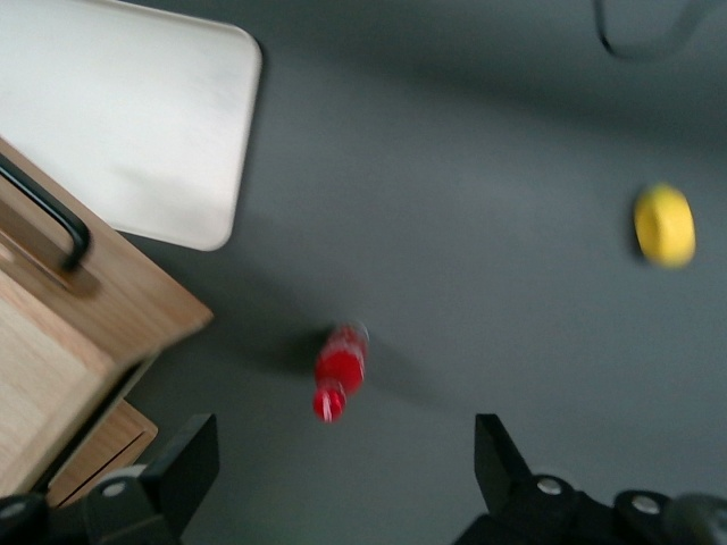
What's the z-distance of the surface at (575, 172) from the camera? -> Roughly 52.2 cm from the viewpoint.
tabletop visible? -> Yep.
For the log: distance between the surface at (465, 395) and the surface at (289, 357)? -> Estimated: 23.7 cm.
